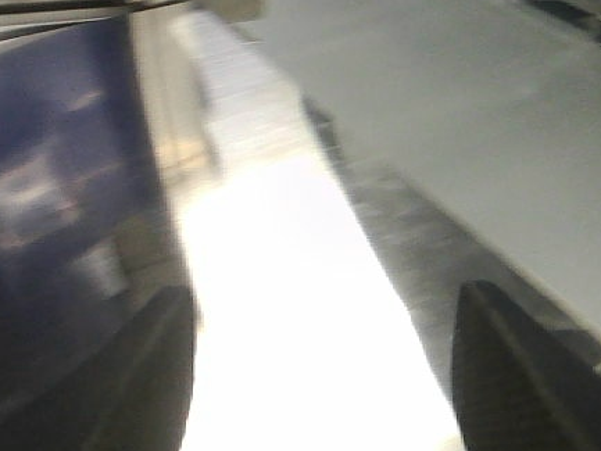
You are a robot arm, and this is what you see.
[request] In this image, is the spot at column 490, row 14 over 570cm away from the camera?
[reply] no
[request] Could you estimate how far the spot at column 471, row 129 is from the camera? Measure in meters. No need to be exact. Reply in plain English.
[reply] In camera coordinates, the spot at column 471, row 129 has a depth of 1.99m.
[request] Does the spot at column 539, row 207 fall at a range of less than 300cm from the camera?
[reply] yes
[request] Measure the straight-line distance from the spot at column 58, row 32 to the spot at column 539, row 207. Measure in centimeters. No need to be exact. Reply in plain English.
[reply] As the crow flies, the spot at column 58, row 32 to the spot at column 539, row 207 is 137cm.
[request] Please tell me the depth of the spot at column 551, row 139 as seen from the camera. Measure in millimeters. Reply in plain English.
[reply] The spot at column 551, row 139 sits 1954mm from the camera.
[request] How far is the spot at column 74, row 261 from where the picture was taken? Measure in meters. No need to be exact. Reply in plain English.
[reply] In this image, the depth of the spot at column 74, row 261 is roughly 0.42m.
